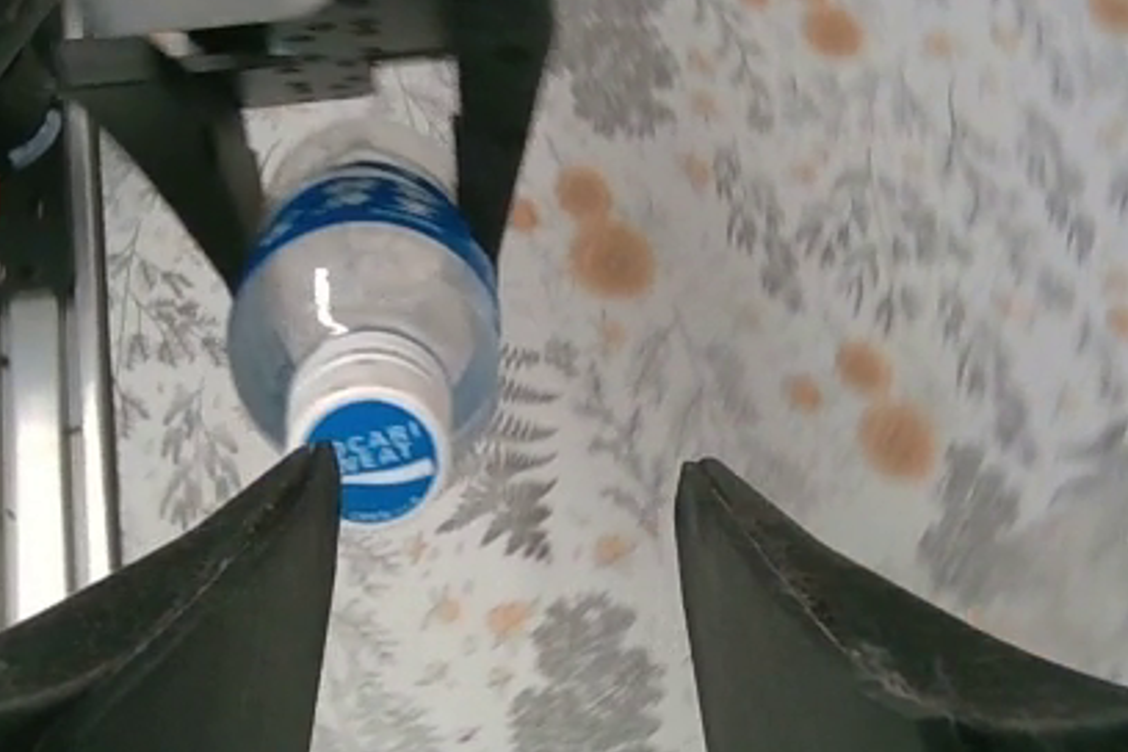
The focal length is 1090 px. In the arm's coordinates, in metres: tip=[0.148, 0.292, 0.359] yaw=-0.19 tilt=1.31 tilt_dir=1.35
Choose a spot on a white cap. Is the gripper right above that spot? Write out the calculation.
White cap: at (369, 396)
Going straight down, the gripper lands at: (414, 732)
Offset right in the picture ≈ -0.020 m
Offset up in the picture ≈ 0.026 m
Picture right, in the arm's axes = (cos(yaw), sin(yaw)) = (cos(-0.19), sin(-0.19)) = (0.982, -0.189)
Picture up, in the arm's axes = (-sin(yaw), cos(yaw)) = (0.189, 0.982)
Move = offset right × picture right + offset up × picture up = -0.020 × (0.982, -0.189) + 0.026 × (0.189, 0.982) = (-0.015, 0.029) m
Goal = tip + move = (0.148, 0.292) + (-0.015, 0.029) = (0.133, 0.321) m
Distance to move = √((-0.015)² + 0.029²) = 0.033 m
Lined up (within 0.02 m)? 0.033 ≥ 0.02, so no
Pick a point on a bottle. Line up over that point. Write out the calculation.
Bottle: at (363, 335)
Going straight down, the gripper lands at: (414, 732)
Offset right in the picture ≈ -0.023 m
Offset up in the picture ≈ 0.044 m
Picture right, in the arm's axes = (cos(yaw), sin(yaw)) = (cos(-0.19), sin(-0.19)) = (0.982, -0.189)
Picture up, in the arm's axes = (-sin(yaw), cos(yaw)) = (0.189, 0.982)
Move = offset right × picture right + offset up × picture up = -0.023 × (0.982, -0.189) + 0.044 × (0.189, 0.982) = (-0.014, 0.048) m
Goal = tip + move = (0.148, 0.292) + (-0.014, 0.048) = (0.134, 0.340) m
Distance to move = √((-0.014)² + 0.048²) = 0.050 m
Lined up to begin with (within 0.02 m)? 0.050 ≥ 0.02, so no
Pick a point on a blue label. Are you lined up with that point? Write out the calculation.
Blue label: at (388, 460)
Going straight down, the gripper lands at: (414, 732)
Offset right in the picture ≈ -0.016 m
Offset up in the picture ≈ 0.016 m
Picture right, in the arm's axes = (cos(yaw), sin(yaw)) = (cos(-0.19), sin(-0.19)) = (0.982, -0.189)
Picture up, in the arm's axes = (-sin(yaw), cos(yaw)) = (0.189, 0.982)
Move = offset right × picture right + offset up × picture up = -0.016 × (0.982, -0.189) + 0.016 × (0.189, 0.982) = (-0.013, 0.019) m
Goal = tip + move = (0.148, 0.292) + (-0.013, 0.019) = (0.135, 0.311) m
Distance to move = √((-0.013)² + 0.019²) = 0.023 m
Lined up (within 0.02 m)? 0.023 ≥ 0.02, so no
